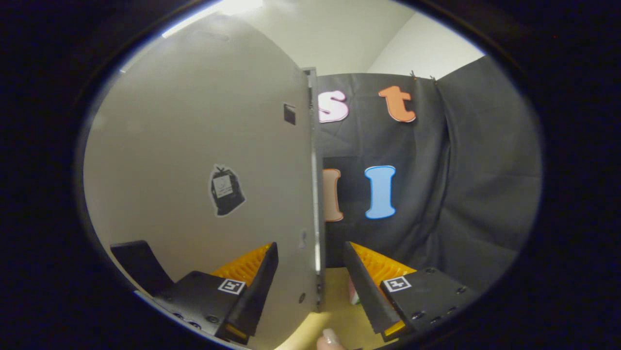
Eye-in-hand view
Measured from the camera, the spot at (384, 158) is 73.3 cm away.
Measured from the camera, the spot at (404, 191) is 72.0 cm away.
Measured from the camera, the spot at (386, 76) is 68.7 cm away.
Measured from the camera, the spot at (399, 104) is 68.9 cm away.
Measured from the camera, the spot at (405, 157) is 71.0 cm away.
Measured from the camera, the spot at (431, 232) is 72.0 cm away.
